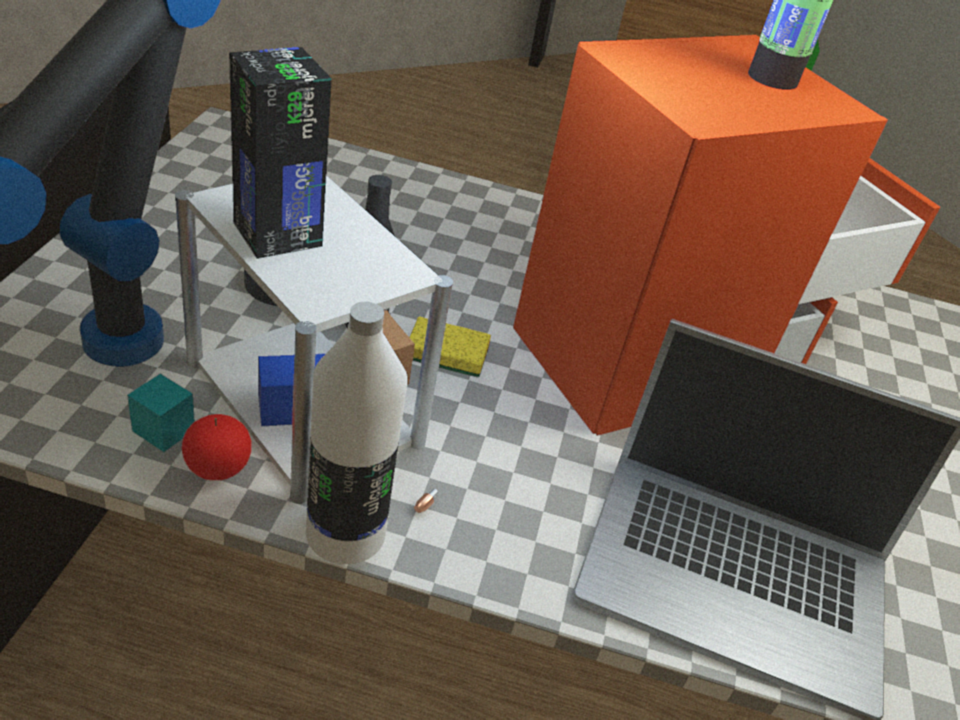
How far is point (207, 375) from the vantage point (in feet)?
3.748

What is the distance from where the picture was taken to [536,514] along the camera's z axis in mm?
1062

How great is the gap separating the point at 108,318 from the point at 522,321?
54.9 centimetres

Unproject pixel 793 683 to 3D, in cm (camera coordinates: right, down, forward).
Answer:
(32.3, 33.3, 93.0)

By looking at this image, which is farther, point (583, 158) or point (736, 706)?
point (736, 706)

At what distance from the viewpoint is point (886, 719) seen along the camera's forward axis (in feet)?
3.046

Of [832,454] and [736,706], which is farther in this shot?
[736,706]

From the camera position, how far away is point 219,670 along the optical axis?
171.8cm

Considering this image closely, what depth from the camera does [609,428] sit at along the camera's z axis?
1.181 m

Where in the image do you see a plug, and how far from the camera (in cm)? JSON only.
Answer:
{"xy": [425, 501], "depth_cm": 103.1}

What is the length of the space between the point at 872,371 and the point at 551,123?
2571mm

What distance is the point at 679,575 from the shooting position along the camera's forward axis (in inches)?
39.85

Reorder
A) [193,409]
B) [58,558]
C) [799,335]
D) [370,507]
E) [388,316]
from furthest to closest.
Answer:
1. [58,558]
2. [799,335]
3. [388,316]
4. [193,409]
5. [370,507]

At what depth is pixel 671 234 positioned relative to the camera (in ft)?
3.219

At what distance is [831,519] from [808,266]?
12.43 inches

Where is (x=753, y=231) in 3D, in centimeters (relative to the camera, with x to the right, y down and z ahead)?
(31.6, -14.9, 104.4)

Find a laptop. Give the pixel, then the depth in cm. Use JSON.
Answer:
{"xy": [763, 515], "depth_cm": 110.2}

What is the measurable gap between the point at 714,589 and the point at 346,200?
0.607 metres

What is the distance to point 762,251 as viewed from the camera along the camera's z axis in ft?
3.535
